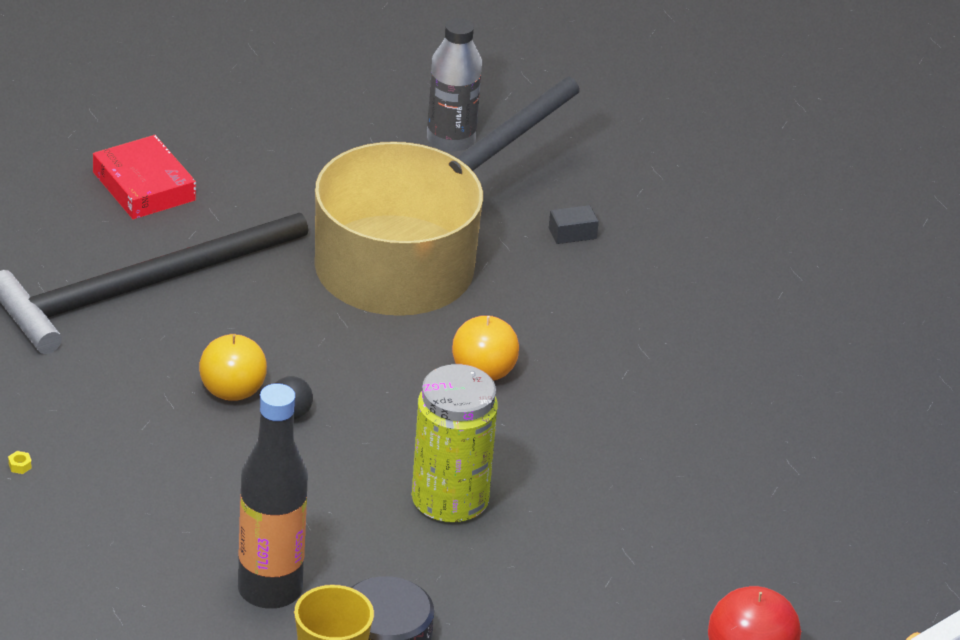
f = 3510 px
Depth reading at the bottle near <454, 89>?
373 centimetres

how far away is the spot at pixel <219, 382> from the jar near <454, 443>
28 centimetres

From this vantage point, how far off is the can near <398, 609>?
317 centimetres

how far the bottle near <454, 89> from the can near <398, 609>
75 centimetres

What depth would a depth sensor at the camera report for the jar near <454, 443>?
325 centimetres

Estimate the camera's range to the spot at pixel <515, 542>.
330 centimetres

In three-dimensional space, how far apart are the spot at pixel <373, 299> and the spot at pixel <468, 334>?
14 centimetres

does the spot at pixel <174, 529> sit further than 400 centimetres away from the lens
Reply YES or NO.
NO

